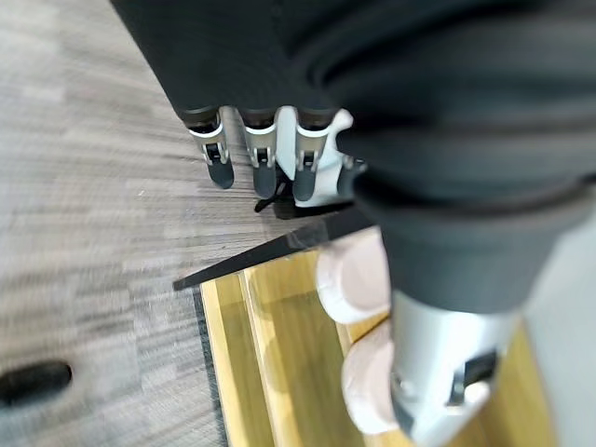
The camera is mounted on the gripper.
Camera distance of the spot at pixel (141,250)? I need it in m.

0.599

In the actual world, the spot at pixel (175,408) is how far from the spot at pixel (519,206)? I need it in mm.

694

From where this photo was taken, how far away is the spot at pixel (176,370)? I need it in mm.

592

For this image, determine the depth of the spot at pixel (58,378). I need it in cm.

47.5

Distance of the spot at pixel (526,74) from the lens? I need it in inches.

1.5

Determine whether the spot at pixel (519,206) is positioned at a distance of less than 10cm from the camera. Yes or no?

yes

